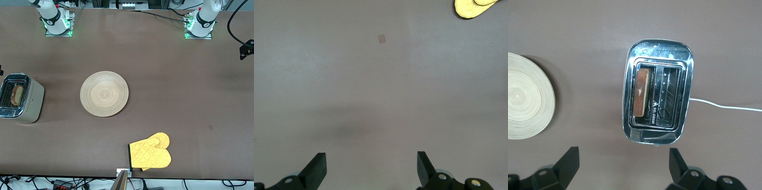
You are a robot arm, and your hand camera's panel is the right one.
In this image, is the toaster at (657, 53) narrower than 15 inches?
yes
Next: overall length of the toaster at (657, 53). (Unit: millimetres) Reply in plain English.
At its longest, the toaster at (657, 53) measures roughly 247 millimetres.
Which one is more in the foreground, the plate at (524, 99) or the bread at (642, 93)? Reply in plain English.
Between the plate at (524, 99) and the bread at (642, 93), the one more in the foreground is the bread.
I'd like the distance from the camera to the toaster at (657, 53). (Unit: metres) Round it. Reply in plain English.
The toaster at (657, 53) lies at roughly 0.33 metres from the camera.
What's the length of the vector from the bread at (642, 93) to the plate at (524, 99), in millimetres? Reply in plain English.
The bread at (642, 93) and the plate at (524, 99) sit about 478 millimetres from each other.
